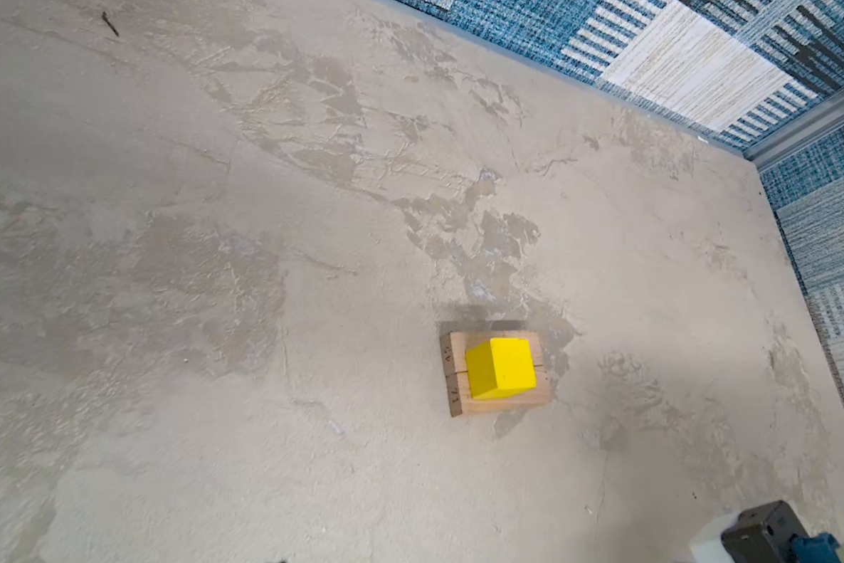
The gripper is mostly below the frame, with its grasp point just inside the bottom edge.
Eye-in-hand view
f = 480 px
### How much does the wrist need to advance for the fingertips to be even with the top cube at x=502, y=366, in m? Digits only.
0.172

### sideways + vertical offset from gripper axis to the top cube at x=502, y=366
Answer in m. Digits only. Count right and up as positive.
(+0.015, -0.087)

